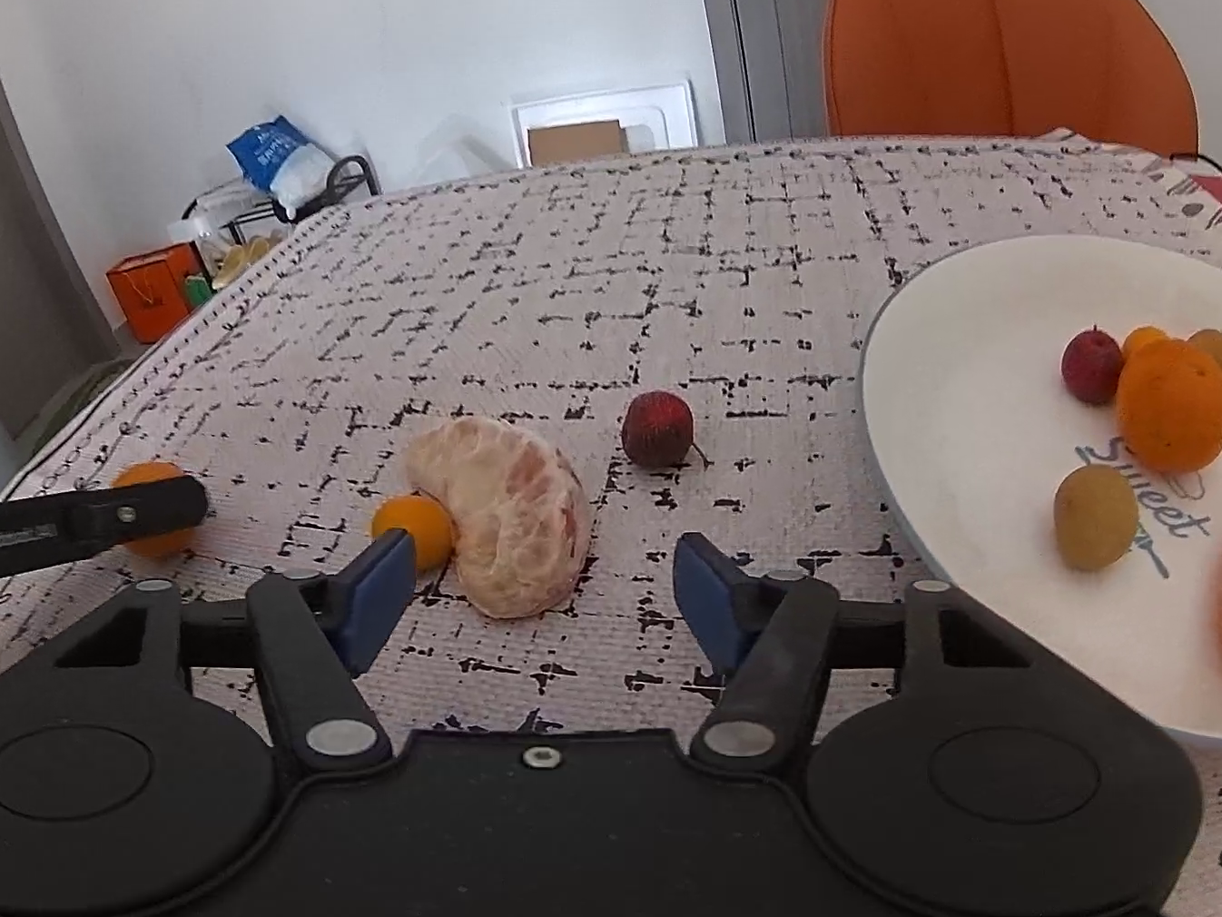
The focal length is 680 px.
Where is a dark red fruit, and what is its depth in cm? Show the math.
Pixel: (657, 428)
Opposite edges: (651, 390), (662, 469)
Span in the image = sqrt((662 - 651)^2 + (469 - 390)^2) = 80 px
Physical span ≈ 2.5 cm
Depth = focal length * physical span / span in the image = 680 * 2.5 / 80 = 21.2 cm
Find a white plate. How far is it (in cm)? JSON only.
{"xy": [969, 345], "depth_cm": 19.2}
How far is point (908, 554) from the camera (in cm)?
16.1
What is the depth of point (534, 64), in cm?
159.0
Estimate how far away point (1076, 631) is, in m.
0.117
